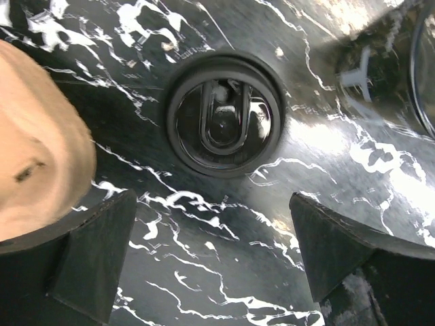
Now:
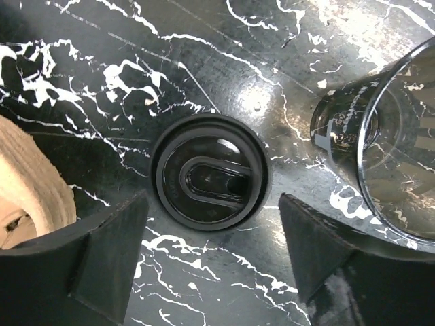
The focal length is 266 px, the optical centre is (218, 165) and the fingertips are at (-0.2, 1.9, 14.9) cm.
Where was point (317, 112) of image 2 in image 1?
[340, 58]
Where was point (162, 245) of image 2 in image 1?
[179, 202]
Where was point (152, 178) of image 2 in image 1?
[165, 129]
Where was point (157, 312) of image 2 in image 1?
[173, 275]
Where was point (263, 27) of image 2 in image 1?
out of view
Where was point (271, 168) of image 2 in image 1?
[291, 118]
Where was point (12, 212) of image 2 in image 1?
[23, 162]
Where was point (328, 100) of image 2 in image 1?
[352, 46]
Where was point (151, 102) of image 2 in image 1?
[170, 48]
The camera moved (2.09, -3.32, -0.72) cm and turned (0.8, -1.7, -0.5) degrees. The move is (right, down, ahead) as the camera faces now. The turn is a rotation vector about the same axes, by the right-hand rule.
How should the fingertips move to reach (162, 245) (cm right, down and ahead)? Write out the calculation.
In image 1: (179, 202)
Lens distortion: small
Without the rotation = (179, 202) rotated by (-0.8, 1.7, 0.5) degrees = (187, 205)
Shift in y = 205 - 245 = -40 px
Pixels from centre = 205 - 165 = 40 px
Depth = (focal length * move down - pixels from centre * move ahead) / shift = (266 * (-3.32) - 40 * (-0.72)) / (-40) = (-883.12 - (-28.8)) / (-40) = -854.32 / (-40) = 21.4 cm
Right of the camera = (x - centre x) * depth / focal length = (162 - 218) * 21.4 / 266 = -4.5 cm
Down from the camera = (y - centre y) * depth / focal length = (245 - 165) * 21.4 / 266 = 6.4 cm
From the fingertips = (right, down, depth) - fingertips = (-4.5, 6.4, 21.4) - (-0.2, 1.9, 14.9) = (-4.3, 4.5, 6.5) cm
Would the fingertips close on that exact spot? no
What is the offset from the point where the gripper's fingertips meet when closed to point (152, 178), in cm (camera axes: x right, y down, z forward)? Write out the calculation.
In image 1: (165, 129)
Lens distortion: small
Without the rotation = (165, 129) rotated by (-0.8, 1.7, 0.5) degrees = (174, 133)
Shift in y = 133 - 178 = -45 px
Pixels from centre = 133 - 165 = -32 px
Depth = (focal length * move down - pixels from centre * move ahead) / shift = (266 * (-3.32) - (-32) * (-0.72)) / (-45) = (-883.12 - 23.04) / (-45) = -906.16 / (-45) = 20.1 cm
Right of the camera = (x - centre x) * depth / focal length = (152 - 218) * 20.1 / 266 = -5.0 cm
Down from the camera = (y - centre y) * depth / focal length = (178 - 165) * 20.1 / 266 = 1.0 cm
From the fingertips = (right, down, depth) - fingertips = (-5.0, 1.0, 20.1) - (-0.2, 1.9, 14.9) = (-4.8, -0.9, 5.2) cm
Would the fingertips close on that exact spot? no
